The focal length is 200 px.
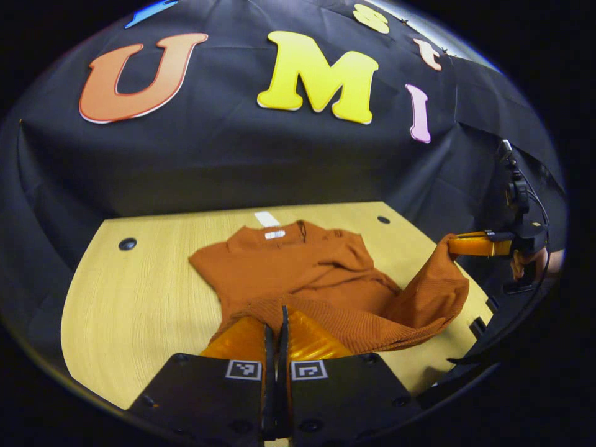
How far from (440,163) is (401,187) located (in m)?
0.30

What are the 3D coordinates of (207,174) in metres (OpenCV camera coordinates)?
(-0.227, -0.142, 0.454)

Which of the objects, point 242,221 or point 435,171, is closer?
point 242,221

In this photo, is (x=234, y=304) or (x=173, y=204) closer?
(x=234, y=304)

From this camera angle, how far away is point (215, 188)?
0.49 meters

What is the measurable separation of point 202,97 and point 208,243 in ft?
1.30

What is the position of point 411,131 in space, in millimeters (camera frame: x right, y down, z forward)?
(430, -381, 574)

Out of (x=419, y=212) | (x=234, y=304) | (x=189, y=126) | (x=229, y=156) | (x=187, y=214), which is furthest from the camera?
(x=419, y=212)

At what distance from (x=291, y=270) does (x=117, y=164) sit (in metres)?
0.51

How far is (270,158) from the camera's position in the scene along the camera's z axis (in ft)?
1.60

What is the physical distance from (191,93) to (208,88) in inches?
1.59

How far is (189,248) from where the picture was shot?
40.4 centimetres

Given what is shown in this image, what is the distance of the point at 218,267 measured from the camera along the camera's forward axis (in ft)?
1.13

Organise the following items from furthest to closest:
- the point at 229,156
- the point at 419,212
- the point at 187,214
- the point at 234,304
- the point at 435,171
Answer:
the point at 419,212 → the point at 435,171 → the point at 187,214 → the point at 229,156 → the point at 234,304

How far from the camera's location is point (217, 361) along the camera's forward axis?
0.06 metres

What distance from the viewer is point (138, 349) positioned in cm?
16.8

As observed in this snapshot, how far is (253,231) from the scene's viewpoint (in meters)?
0.47

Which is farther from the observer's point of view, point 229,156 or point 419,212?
point 419,212

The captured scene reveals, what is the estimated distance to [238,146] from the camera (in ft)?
1.42

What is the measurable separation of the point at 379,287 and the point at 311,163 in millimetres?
410

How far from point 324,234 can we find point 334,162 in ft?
0.82

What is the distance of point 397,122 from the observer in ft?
1.77

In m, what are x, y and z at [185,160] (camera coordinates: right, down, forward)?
(-0.267, -0.175, 0.401)
